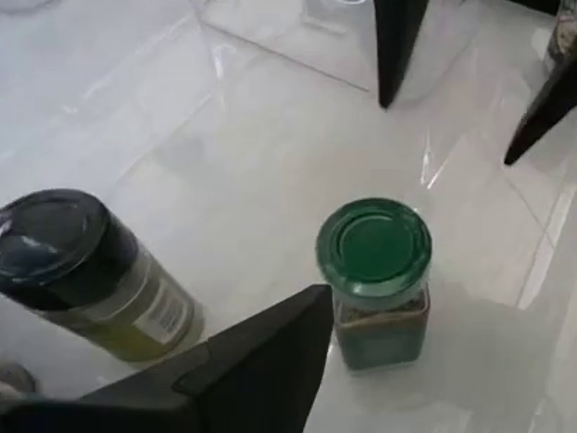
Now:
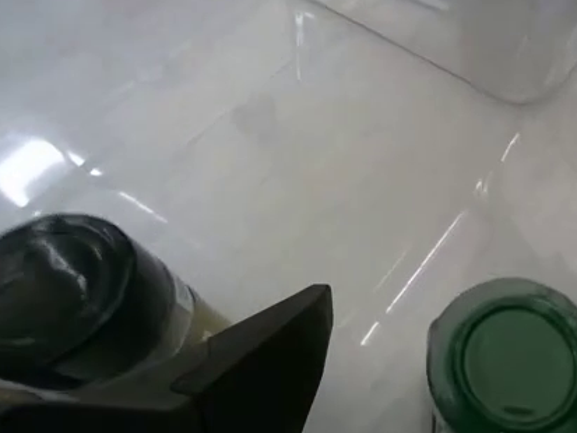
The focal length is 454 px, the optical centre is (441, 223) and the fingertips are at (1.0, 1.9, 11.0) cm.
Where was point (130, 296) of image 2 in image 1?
[106, 243]
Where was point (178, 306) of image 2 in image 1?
[139, 257]
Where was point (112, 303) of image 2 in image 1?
[89, 249]
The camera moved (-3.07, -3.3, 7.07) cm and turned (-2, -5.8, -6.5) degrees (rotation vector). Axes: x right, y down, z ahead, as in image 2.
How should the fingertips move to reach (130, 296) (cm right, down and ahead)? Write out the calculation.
Same point in image 1: (106, 243)
Lens distortion: small
With the camera's turn undone = (106, 243) rotated by (2, 5.8, 6.5) degrees = (173, 193)
Parallax in y = 193 − 296 = -103 px
Pixels from centre = 193 − 223 = -30 px
Depth = (focal length × move down − pixels from centre × move ahead) / parallax = (454 × (-3.3) − (-30) × 7.07) / (-103) = (-1498.2 − (-212.1)) / (-103) = -1286.1 / (-103) = 12.5 cm
Right of the camera = (x − centre x) × depth / focal length = (130 − 441) × 12.5 / 454 = -8.6 cm
Down from the camera = (y − centre y) × depth / focal length = (296 − 223) × 12.5 / 454 = 2.0 cm
Offset = (right, down, depth) − fingertips = (-8.6, 2.0, 12.5) − (1.0, 1.9, 11.0) = (-9.6, 0.1, 1.5) cm
If I closed now, would that point be between the fingertips? no
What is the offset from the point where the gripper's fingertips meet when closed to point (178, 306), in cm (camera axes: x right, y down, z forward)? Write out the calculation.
Same point in image 1: (139, 257)
Lens distortion: small
With the camera's turn undone = (139, 257) rotated by (2, 5.8, 6.5) degrees = (201, 210)
Parallax in y = 210 − 306 = -96 px
Pixels from centre = 210 − 223 = -13 px
Depth = (focal length × move down − pixels from centre × move ahead) / parallax = (454 × (-3.3) − (-13) × 7.07) / (-96) = (-1498.2 − (-91.91)) / (-96) = -1406.29 / (-96) = 14.6 cm
Right of the camera = (x − centre x) × depth / focal length = (178 − 441) × 14.6 / 454 = -8.5 cm
Down from the camera = (y − centre y) × depth / focal length = (306 − 223) × 14.6 / 454 = 2.7 cm
Offset = (right, down, depth) − fingertips = (-8.5, 2.7, 14.6) − (1.0, 1.9, 11.0) = (-9.5, 0.8, 3.6) cm
If I closed now, would that point be between the fingertips? no
